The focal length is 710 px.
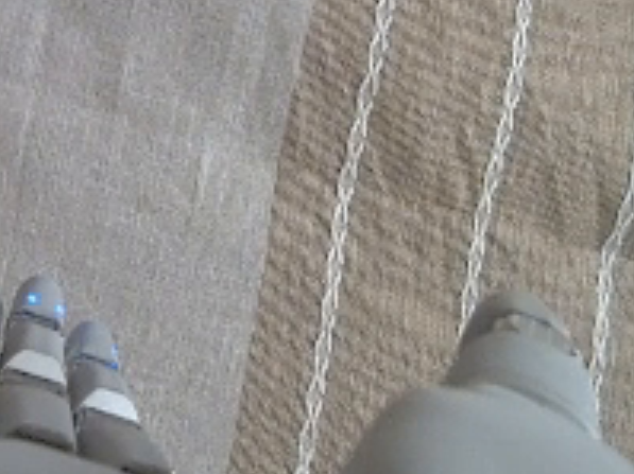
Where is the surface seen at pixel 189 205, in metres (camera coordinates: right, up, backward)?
(-0.094, 0.021, -0.504)

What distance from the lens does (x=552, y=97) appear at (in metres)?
0.599

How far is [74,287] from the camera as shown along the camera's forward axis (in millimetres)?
468

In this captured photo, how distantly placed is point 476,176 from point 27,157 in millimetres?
333

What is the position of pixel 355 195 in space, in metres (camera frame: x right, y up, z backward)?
(0.023, 0.028, -0.547)

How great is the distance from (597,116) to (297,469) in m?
0.338

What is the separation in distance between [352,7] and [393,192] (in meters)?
0.131

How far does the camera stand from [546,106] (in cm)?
59.7

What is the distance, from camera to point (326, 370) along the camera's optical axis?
52.6 cm

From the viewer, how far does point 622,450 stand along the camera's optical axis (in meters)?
0.599

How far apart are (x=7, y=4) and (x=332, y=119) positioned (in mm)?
248

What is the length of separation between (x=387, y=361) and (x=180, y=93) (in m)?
0.236

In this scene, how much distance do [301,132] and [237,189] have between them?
62mm

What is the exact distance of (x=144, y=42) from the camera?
19.88 inches

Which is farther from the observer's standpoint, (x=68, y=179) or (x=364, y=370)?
(x=364, y=370)

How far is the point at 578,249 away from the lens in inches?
23.77

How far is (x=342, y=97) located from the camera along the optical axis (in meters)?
0.548

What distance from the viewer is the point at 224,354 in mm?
500

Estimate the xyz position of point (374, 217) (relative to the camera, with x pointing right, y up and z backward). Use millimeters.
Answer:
(37, 12, -551)
